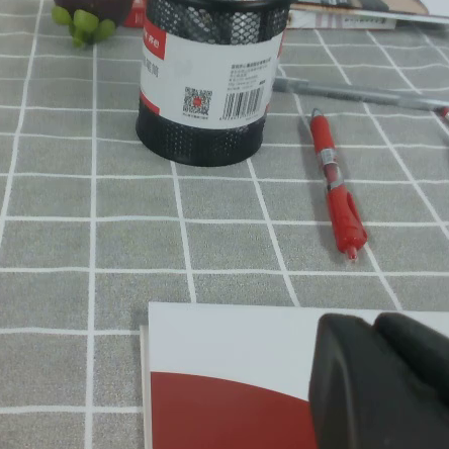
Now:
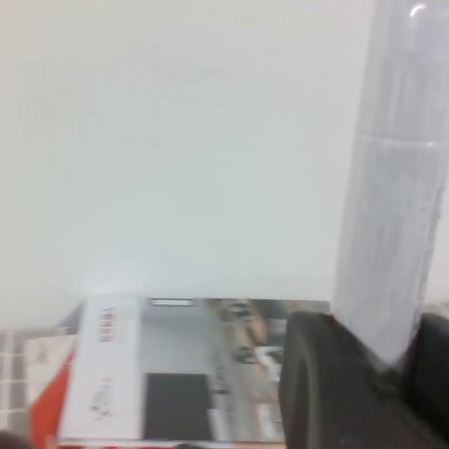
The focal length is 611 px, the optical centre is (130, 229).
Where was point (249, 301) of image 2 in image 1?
out of view
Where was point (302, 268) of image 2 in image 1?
out of view
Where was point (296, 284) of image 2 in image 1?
out of view
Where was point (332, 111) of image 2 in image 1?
out of view
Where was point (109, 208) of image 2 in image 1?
out of view
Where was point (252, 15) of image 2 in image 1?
out of view
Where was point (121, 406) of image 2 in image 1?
out of view
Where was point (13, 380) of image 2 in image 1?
out of view
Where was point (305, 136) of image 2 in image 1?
out of view
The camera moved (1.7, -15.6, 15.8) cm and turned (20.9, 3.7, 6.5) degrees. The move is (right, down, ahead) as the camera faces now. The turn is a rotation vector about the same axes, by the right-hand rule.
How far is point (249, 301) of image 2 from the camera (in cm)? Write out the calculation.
Same point in image 1: out of view, so can't triangulate
Depth ≈ 57.8 cm
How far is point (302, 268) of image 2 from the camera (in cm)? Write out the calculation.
Same point in image 1: out of view, so can't triangulate
Depth ≈ 58.3 cm
